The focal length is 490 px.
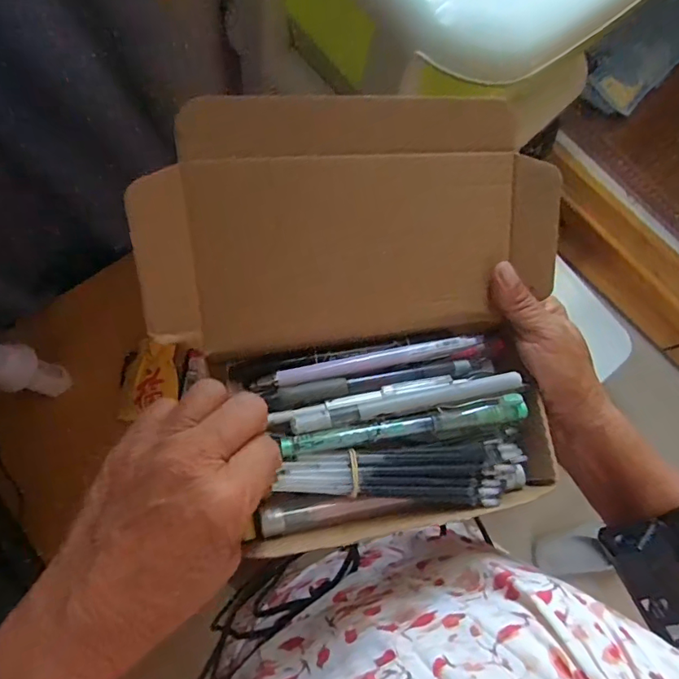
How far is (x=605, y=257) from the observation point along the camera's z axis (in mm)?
1187

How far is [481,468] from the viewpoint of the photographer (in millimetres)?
282

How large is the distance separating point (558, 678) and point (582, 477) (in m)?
0.143

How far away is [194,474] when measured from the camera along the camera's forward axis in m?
0.198

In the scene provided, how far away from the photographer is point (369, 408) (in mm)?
272

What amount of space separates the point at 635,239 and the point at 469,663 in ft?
3.754

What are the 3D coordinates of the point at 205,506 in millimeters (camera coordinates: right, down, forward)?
(-53, 66, 191)

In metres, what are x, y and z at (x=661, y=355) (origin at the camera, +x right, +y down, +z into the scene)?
(0.839, 0.041, 1.266)

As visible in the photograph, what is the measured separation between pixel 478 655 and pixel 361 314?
0.618ft

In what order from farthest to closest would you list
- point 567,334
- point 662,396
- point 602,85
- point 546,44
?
point 662,396
point 602,85
point 546,44
point 567,334

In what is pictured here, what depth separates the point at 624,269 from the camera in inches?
45.57

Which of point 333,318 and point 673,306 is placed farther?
point 673,306

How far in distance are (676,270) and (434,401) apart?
108.8 centimetres

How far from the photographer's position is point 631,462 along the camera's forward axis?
298 mm

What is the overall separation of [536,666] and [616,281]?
1193mm

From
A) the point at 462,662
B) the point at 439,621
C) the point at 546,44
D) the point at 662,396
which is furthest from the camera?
the point at 662,396

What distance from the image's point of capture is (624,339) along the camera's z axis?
3.331 feet

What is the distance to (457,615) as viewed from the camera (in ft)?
0.827

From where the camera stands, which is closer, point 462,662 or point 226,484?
point 226,484

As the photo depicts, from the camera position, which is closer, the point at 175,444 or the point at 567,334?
the point at 175,444

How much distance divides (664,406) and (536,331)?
1.360 meters

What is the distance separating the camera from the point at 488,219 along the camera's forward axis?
0.297 metres

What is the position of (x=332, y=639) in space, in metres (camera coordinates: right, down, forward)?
(-0.004, 0.172, 0.278)
